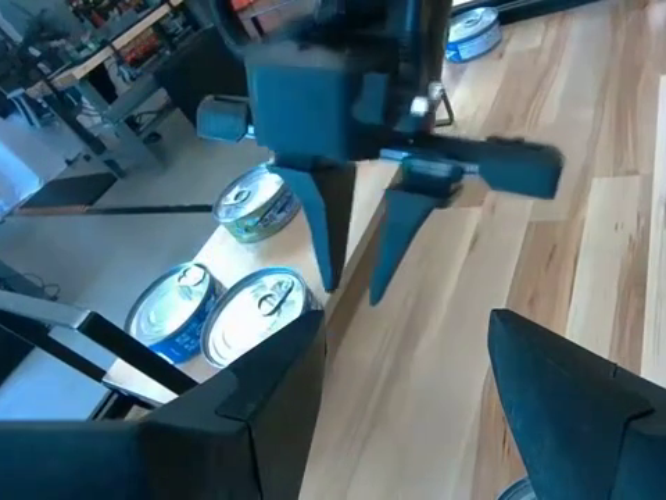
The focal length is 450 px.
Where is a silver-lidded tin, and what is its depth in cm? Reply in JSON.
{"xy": [268, 297], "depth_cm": 32.7}
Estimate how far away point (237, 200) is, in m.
0.452
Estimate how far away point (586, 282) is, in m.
0.314
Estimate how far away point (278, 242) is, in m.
0.430
